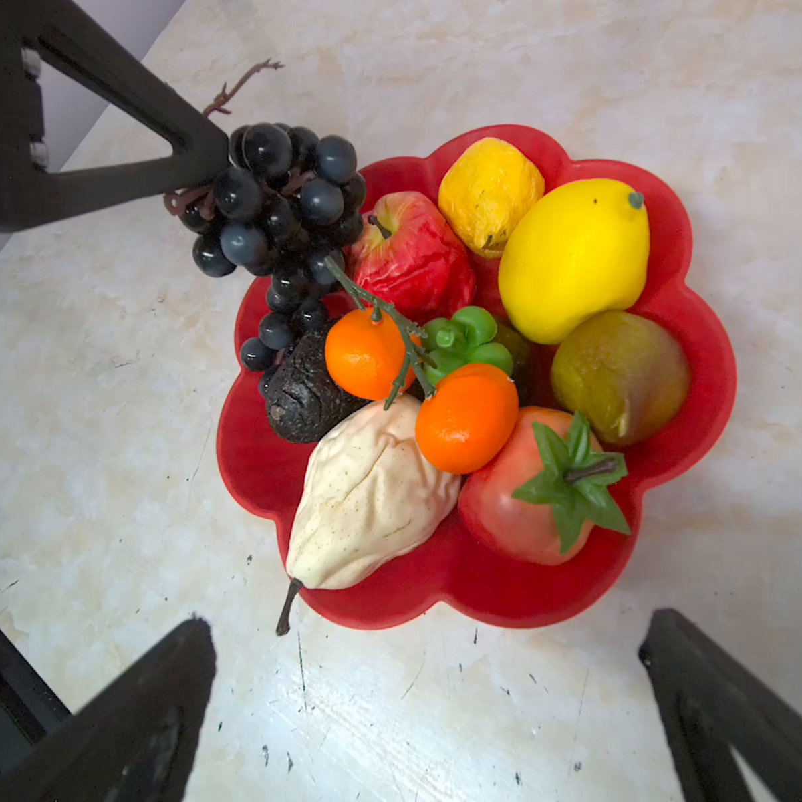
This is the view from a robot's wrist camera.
Q: Could you estimate how far the glossy red flower-shaped plastic bowl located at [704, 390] is from the fingertips of the gripper in millimeters? Reply in plain English.
A: The gap between the jaw tips and the glossy red flower-shaped plastic bowl is about 150 millimeters.
Q: Estimate the sideways and vertical offset of the red apple from the gripper's line of sight. Measure in millimeters. Reply in plain English.
A: Depth aside, aligning with the red apple needs a move of 12 millimeters left and 40 millimeters up.
Q: How far apart are the jaw tips and the dark wrinkled avocado in millimeters? Reply in plain English.
A: The gap between the jaw tips and the dark wrinkled avocado is about 141 millimeters.
Q: I need the offset from my fingertips to the brown-green fig along my own left/right, up/down and forward/back axes. Measure in millimeters. Reply in plain English.
A: I can touch the brown-green fig with my fingertips by moving 70 millimeters right, 15 millimeters up and 91 millimeters forward.
Q: How far do I shift left or right to line up with the cream bumpy pear in millimeters? Reply in plain English.
A: Laterally, the cream bumpy pear lies away from the gripper tips by 27 millimeters left.
Q: right of the claw: the red strawberry? Return a boolean.
A: True
Q: How far from the camera would you say the red strawberry is in millimeters? Reply in plain English.
A: The distance from the camera to the red strawberry is 170 millimeters.
